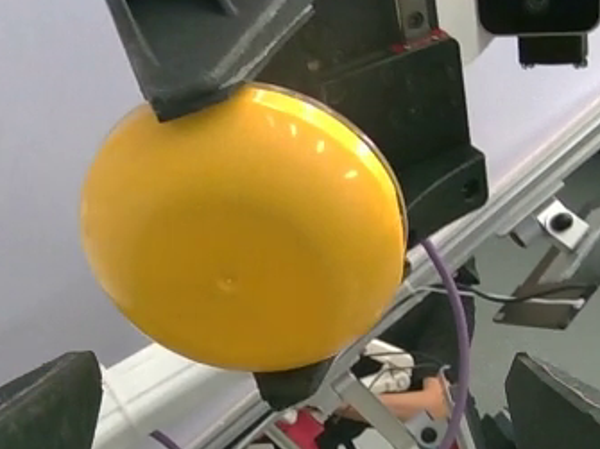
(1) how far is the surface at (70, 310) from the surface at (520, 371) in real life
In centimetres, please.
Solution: 71.3 cm
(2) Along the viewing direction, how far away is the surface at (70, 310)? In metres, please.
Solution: 0.781 m
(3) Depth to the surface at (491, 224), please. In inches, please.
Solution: 33.4 in
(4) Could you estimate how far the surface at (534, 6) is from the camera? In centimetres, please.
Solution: 23.8 cm
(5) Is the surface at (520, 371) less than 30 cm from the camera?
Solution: Yes
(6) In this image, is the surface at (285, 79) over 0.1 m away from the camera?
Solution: Yes
